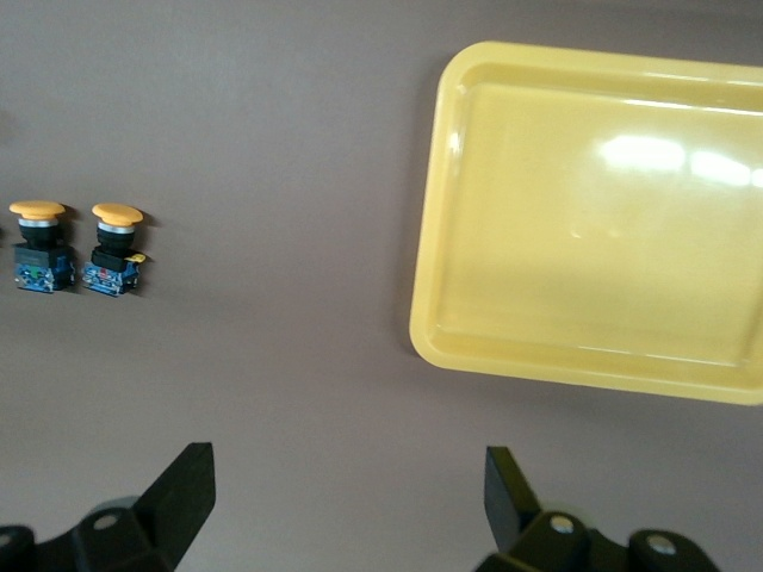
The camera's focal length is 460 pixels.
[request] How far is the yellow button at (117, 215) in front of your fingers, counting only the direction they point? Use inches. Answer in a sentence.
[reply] For the fingertips to be even with the yellow button at (117, 215), the arm must advance 9.7 inches.
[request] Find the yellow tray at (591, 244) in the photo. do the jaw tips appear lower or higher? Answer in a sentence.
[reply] The jaw tips are lower in the photo.
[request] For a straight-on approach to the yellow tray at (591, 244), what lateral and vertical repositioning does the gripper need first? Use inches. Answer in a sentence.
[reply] You point straight at the yellow tray at (591, 244) after moving 7.6 inches right and 2.7 inches up.
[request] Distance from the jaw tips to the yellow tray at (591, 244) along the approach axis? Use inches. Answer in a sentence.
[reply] Depth-wise, along the approach, the yellow tray at (591, 244) lies in front of the fingers by 9.7 inches.
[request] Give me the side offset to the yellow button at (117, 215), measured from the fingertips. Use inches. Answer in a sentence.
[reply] Taken left-right from the claw, the yellow button at (117, 215) is located 8.6 inches left.
